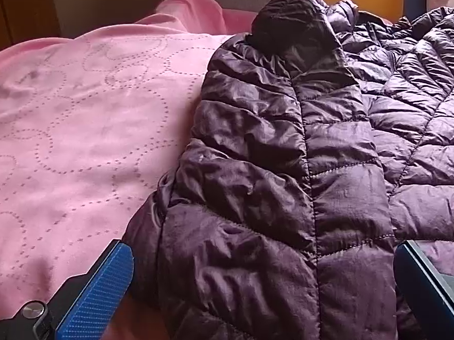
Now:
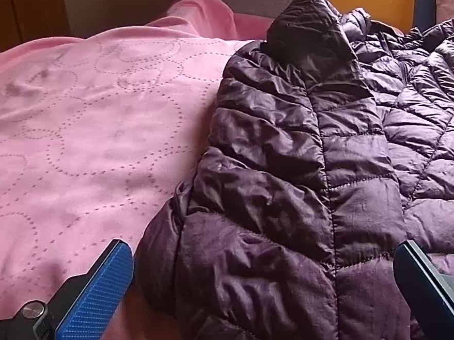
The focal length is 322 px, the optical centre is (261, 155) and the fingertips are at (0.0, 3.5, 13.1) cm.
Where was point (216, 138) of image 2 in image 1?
[199, 129]
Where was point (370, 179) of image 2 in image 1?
[352, 165]
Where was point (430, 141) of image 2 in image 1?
[417, 127]
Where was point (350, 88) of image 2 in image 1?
[335, 77]
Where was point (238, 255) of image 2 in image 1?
[219, 245]
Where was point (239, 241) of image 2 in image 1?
[220, 231]
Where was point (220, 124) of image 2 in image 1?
[203, 115]
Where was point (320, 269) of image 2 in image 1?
[301, 258]
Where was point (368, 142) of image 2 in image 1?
[351, 128]
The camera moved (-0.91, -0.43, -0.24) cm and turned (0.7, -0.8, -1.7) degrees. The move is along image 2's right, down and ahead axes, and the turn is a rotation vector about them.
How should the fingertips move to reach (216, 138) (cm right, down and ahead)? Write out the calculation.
Same point in image 1: (199, 129)
Lens distortion: small
Without the rotation = (199, 129) rotated by (-0.7, 0.8, 1.7) degrees = (204, 131)
Disparity in x = 204 - 216 = -12 px
Pixels from centre = 204 - 261 = -57 px
Depth = (focal length * move right - pixels from centre * move ahead) / disparity = (322 * (-0.91) - (-57) * (-0.24)) / (-12) = (-293.02 - 13.68) / (-12) = -306.7 / (-12) = 25.6 cm
Right of the camera = (x - centre x) * depth / focal length = (216 - 261) * 25.6 / 322 = -3.6 cm
Down from the camera = (y - centre y) * depth / focal length = (138 - 155) * 25.6 / 322 = -1.4 cm
From the fingertips = (right, down, depth) - fingertips = (-3.6, -1.4, 25.6) - (0.0, 3.5, 13.1) = (-3.6, -4.9, 12.5) cm
Between the fingers? no
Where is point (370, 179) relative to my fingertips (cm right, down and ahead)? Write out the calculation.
Same point in image 1: (352, 165)
Lens distortion: too large to triangulate
Estimated depth: about 18.1 cm
Right of the camera: about 6.3 cm
Down from the camera: about 1.4 cm
From the fingertips = (right, down, depth) - fingertips = (6.3, 1.4, 18.1) - (0.0, 3.5, 13.1) = (6.3, -2.1, 5.0) cm
Between the fingers? no
